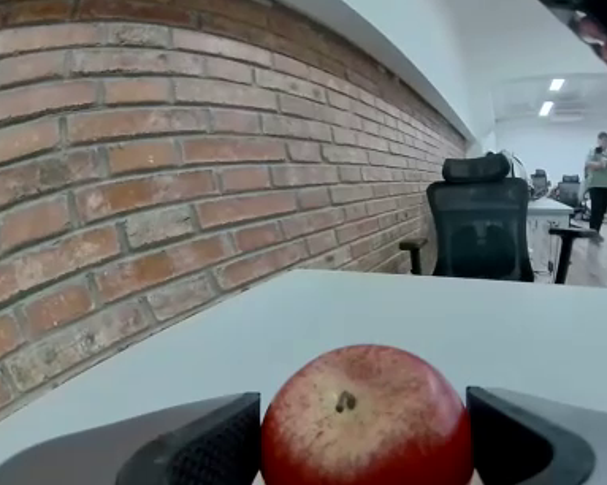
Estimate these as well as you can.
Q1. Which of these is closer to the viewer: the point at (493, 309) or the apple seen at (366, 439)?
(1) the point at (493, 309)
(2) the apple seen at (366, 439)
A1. (2)

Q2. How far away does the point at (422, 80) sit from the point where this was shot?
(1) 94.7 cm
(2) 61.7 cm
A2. (1)

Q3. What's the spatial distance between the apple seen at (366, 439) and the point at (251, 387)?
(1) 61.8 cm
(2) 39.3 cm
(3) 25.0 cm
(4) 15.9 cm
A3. (4)

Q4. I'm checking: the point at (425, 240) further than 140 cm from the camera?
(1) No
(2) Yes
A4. (1)

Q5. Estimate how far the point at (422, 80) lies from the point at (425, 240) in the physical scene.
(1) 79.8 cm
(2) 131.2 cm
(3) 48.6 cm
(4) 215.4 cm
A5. (1)

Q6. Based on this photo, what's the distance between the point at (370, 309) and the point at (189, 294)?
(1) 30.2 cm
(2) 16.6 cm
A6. (1)

